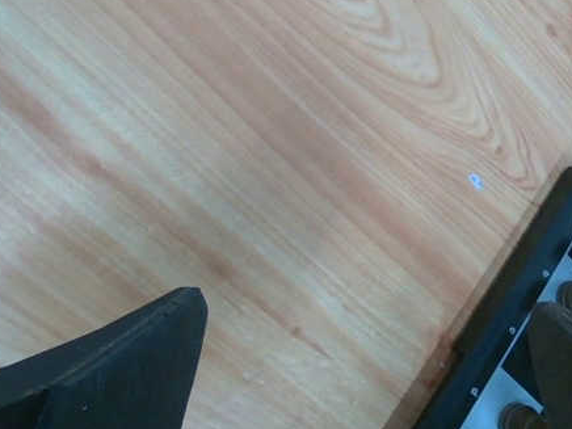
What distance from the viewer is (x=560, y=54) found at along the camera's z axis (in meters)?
0.28

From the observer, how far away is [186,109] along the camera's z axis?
0.21 meters

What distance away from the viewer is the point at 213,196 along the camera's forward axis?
0.21m

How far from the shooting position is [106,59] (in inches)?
8.09

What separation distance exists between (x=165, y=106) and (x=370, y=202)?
8.7cm

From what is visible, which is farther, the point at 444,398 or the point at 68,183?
the point at 444,398

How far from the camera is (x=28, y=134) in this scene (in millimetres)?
196

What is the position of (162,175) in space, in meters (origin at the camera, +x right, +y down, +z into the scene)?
(-0.043, -0.014, 0.208)

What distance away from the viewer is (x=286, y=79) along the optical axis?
0.743 ft

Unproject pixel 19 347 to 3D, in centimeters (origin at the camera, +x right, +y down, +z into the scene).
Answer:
(-8.3, 4.2, 18.9)

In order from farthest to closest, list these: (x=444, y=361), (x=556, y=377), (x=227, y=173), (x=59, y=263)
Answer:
1. (x=444, y=361)
2. (x=227, y=173)
3. (x=59, y=263)
4. (x=556, y=377)

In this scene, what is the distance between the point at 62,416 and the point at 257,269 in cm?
13.3

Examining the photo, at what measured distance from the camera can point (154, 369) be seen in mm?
119

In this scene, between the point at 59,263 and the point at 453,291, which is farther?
the point at 453,291

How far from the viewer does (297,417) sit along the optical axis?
0.709 ft

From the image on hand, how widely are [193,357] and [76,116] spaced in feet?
0.32

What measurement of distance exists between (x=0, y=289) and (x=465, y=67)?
0.671 feet

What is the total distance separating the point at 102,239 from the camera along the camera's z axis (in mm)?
200

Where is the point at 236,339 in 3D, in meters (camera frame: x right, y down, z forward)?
(-0.018, 0.046, 0.211)

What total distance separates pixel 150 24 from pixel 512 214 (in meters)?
0.17

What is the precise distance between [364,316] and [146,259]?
0.286 ft

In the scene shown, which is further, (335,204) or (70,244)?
(335,204)

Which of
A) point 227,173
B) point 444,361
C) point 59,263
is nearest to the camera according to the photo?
point 59,263
